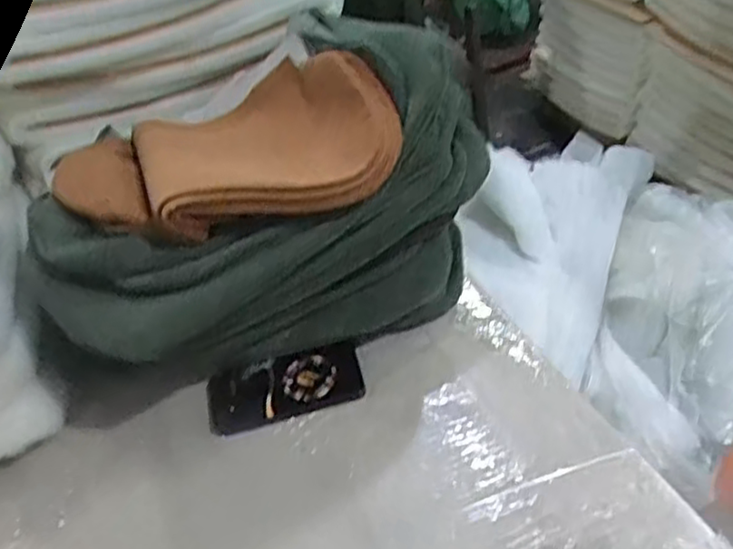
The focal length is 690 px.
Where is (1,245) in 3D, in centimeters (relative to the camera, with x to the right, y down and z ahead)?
(-40.4, -3.3, 76.8)

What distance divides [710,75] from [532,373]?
125.9 centimetres

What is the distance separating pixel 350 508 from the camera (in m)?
0.654

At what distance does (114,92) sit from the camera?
0.886 meters

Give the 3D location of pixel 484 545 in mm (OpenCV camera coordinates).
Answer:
(105, 242, 617)

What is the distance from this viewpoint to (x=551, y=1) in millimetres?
2031

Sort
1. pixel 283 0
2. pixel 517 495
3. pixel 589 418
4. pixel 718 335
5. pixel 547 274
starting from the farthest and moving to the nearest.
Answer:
pixel 547 274
pixel 718 335
pixel 283 0
pixel 589 418
pixel 517 495

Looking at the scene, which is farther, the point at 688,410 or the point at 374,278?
the point at 688,410

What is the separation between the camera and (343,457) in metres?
0.688

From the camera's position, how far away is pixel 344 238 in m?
0.694

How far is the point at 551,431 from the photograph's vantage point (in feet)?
2.269

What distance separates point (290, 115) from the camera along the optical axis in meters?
0.732

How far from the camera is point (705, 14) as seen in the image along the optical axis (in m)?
1.589

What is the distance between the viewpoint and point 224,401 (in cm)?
75.3

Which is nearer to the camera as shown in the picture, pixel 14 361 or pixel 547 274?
pixel 14 361

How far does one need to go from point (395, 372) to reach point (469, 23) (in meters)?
1.472

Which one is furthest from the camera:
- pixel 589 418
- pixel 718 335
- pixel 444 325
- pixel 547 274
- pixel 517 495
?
pixel 547 274

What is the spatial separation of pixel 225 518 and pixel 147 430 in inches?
5.62

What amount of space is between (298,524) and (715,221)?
1340mm

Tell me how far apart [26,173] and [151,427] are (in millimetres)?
376

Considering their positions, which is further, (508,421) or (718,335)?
(718,335)

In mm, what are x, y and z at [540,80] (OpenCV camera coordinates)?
(543, -608, 2167)

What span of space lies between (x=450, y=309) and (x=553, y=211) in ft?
2.260
